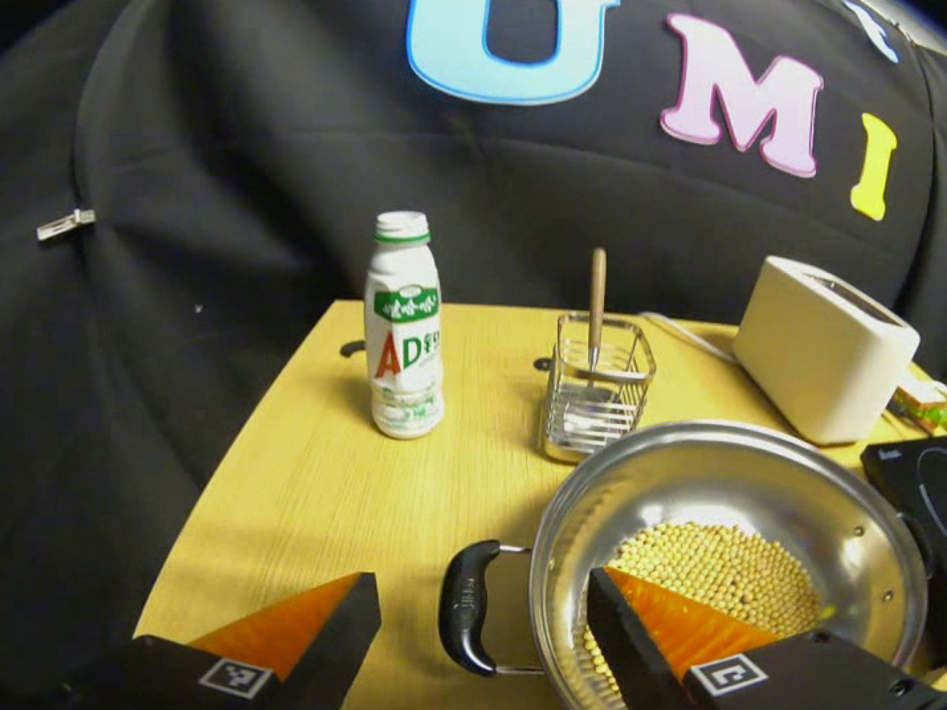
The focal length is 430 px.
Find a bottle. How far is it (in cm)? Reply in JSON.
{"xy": [403, 325], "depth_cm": 28.7}
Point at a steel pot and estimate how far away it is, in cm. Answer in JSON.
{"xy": [733, 510], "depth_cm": 27.5}
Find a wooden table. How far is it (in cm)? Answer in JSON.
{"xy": [322, 484], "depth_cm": 29.5}
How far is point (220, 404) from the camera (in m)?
0.617
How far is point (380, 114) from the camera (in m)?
0.463
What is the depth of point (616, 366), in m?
0.361
